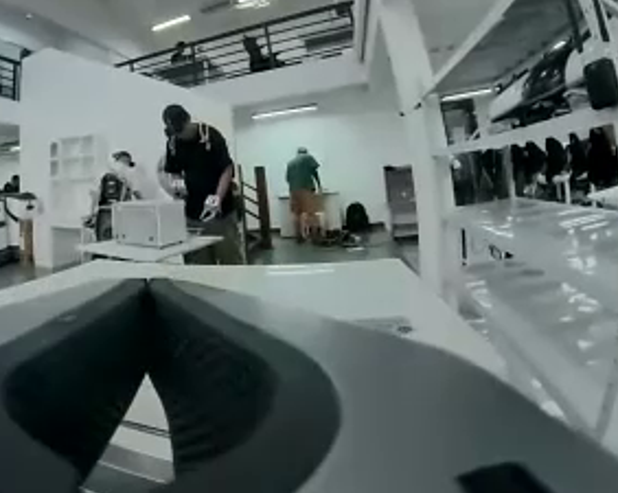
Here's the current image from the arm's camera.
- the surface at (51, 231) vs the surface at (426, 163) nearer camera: The surface at (426, 163)
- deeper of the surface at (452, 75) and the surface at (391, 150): The surface at (391, 150)
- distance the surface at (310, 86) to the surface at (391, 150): 1.60 m
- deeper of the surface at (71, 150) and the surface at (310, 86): The surface at (310, 86)
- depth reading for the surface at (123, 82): 3.43 m
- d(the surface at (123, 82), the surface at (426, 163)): 3.62 m
